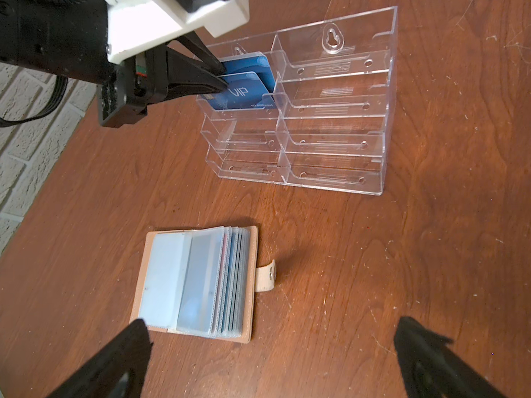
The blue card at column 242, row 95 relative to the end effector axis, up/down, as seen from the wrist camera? Moving 5.4 centimetres up aligns it.
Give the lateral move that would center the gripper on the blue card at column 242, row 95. Something like 3.5 centimetres to the left.
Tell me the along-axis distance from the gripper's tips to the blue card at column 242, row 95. Still 21.6 centimetres.
